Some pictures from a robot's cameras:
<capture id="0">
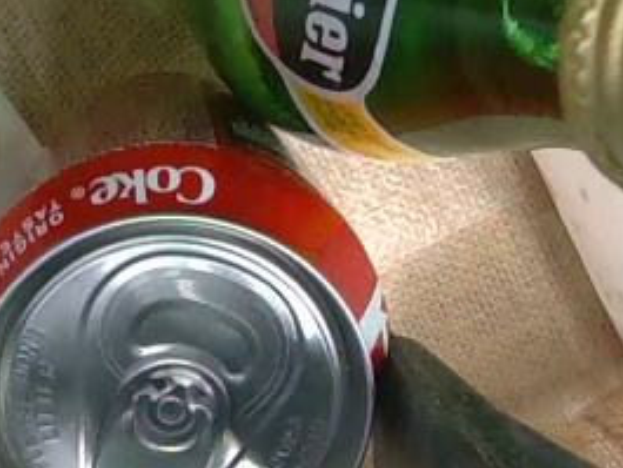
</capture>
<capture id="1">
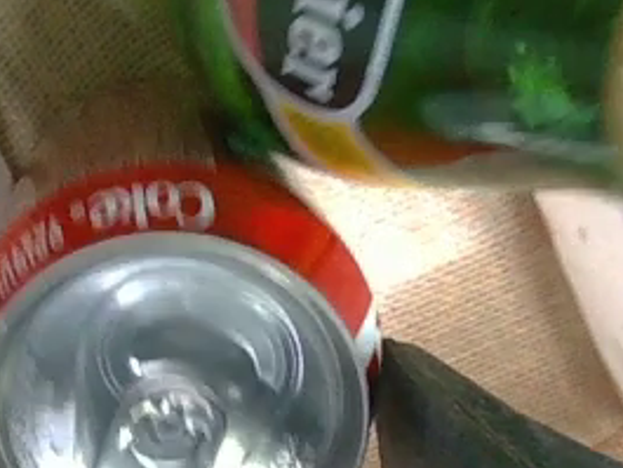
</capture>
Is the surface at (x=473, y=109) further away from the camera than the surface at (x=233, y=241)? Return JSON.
{"result": false}

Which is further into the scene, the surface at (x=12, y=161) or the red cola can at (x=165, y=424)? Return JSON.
{"result": "surface at (x=12, y=161)"}

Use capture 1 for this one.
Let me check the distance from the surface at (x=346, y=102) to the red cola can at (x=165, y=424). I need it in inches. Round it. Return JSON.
{"result_in": 2}

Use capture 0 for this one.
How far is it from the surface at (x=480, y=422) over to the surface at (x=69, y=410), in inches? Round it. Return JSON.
{"result_in": 2}

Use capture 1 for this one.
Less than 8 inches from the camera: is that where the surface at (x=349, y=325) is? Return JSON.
{"result": true}

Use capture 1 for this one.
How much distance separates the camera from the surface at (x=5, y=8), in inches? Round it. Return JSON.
{"result_in": 8}

